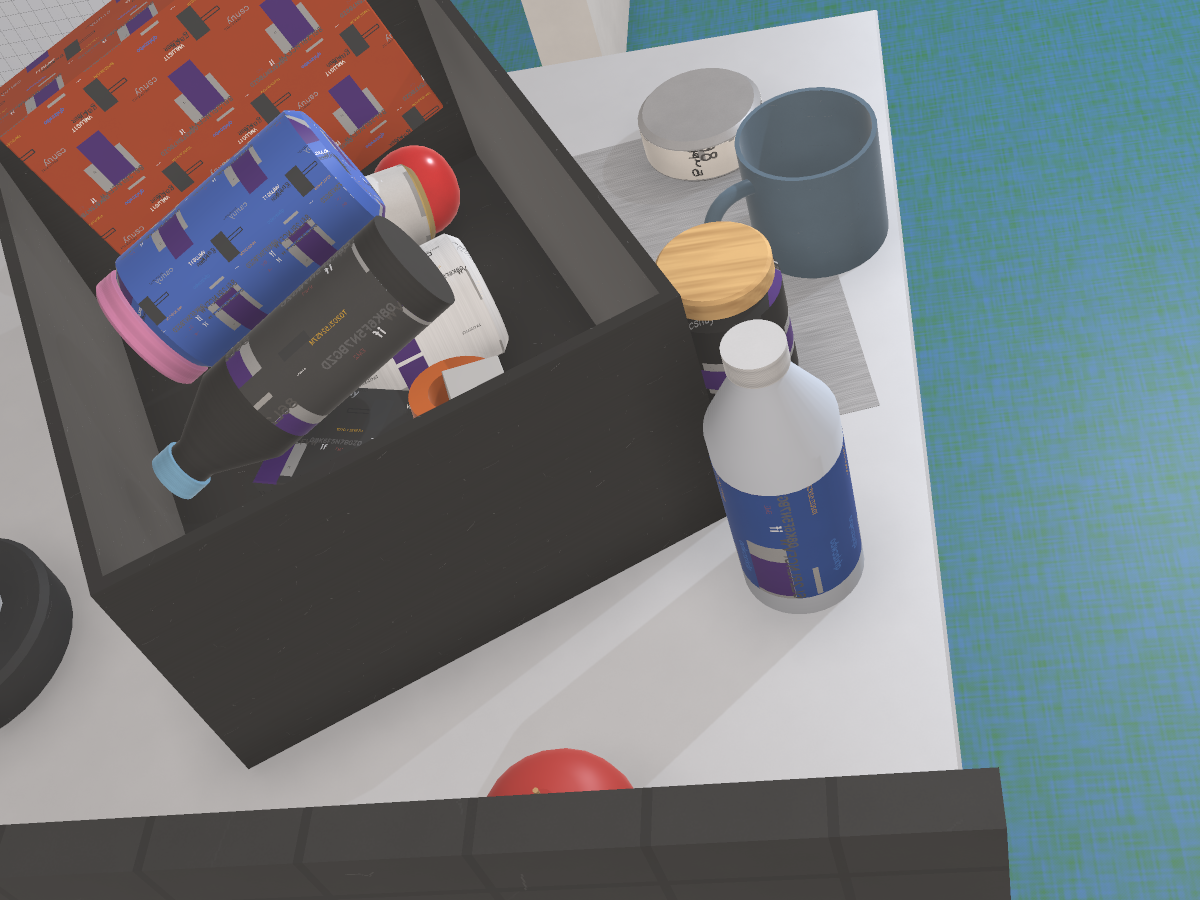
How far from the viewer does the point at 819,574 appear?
2.390 ft

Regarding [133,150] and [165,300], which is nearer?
[165,300]

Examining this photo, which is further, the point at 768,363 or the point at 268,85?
the point at 268,85

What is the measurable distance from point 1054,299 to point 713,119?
0.98m

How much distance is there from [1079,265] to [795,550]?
127.2 centimetres

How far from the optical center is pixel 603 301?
2.779 ft

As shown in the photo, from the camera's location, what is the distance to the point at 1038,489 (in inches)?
64.73

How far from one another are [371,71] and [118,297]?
21.3 cm

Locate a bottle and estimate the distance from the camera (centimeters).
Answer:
(783, 474), 66.5 centimeters

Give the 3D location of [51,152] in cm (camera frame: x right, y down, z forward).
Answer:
(-31.4, -17.0, 83.2)

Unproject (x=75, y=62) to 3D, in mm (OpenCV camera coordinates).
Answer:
(-298, -220, 826)

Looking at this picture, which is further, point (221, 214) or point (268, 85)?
point (268, 85)

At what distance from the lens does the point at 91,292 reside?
3.278ft

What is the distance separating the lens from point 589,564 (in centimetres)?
78.2

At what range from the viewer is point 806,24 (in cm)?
106.9

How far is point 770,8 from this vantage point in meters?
2.34

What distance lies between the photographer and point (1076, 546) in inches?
62.46

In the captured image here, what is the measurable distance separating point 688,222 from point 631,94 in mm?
154
